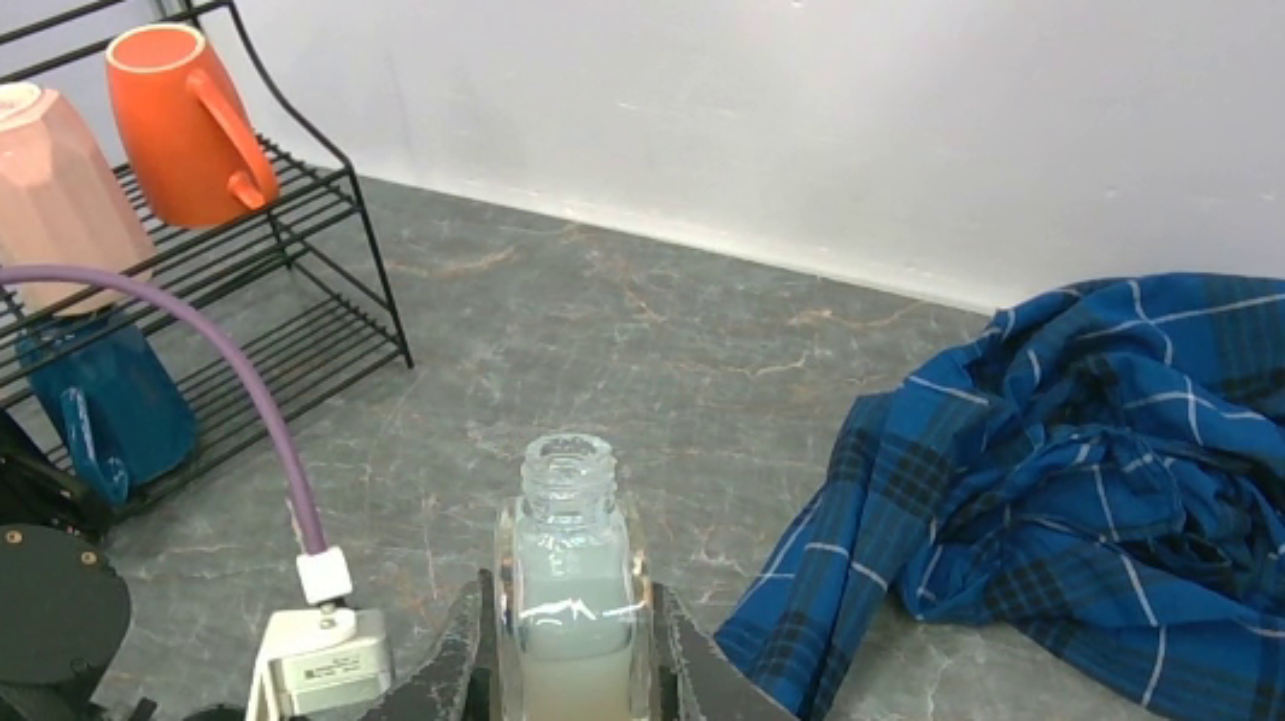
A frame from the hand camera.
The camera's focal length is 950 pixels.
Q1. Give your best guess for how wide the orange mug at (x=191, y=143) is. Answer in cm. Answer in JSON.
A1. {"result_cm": 7.8}

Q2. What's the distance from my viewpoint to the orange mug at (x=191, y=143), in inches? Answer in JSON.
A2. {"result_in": 22.6}

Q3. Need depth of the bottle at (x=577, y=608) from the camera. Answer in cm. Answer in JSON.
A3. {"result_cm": 12.9}

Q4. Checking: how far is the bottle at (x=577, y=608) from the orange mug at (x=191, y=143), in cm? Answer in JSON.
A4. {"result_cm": 55.5}

